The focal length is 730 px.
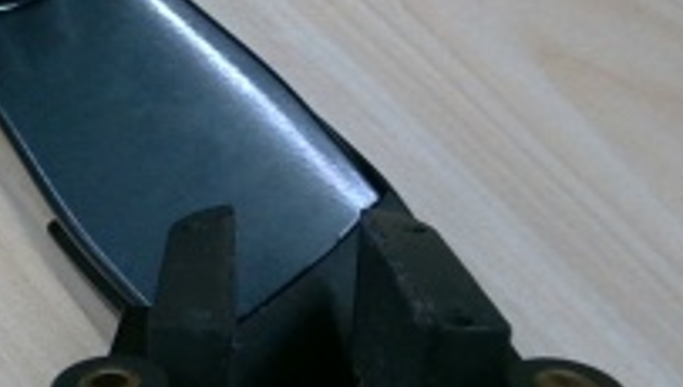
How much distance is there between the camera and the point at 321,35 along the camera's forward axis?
156 millimetres

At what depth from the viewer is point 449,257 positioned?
0.087 meters

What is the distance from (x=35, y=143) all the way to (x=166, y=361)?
0.068 m

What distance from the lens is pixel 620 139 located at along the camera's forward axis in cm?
15.4

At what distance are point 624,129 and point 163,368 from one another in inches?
4.57

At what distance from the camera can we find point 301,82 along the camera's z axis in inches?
5.93

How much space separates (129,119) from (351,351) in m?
0.055

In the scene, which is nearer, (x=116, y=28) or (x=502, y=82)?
(x=116, y=28)

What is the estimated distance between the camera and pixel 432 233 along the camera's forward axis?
9.3 centimetres

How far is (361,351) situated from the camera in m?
0.094

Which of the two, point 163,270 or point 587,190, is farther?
point 587,190

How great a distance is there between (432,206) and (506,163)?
0.059 ft

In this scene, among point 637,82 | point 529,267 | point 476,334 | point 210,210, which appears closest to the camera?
point 476,334

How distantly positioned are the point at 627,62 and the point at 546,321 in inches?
2.38

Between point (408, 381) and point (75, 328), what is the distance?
72mm

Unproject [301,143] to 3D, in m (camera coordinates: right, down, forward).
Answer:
(-0.007, -0.009, 0.126)

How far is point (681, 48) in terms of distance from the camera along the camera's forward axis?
0.165 metres

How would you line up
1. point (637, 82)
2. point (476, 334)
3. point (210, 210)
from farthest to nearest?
point (637, 82)
point (210, 210)
point (476, 334)

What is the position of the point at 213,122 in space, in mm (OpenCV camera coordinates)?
(-22, -12, 126)

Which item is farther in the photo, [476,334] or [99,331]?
[99,331]

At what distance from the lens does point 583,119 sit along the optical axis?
0.509 ft

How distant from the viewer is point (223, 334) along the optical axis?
0.071m

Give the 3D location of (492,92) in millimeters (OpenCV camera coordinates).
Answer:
(30, -20, 155)
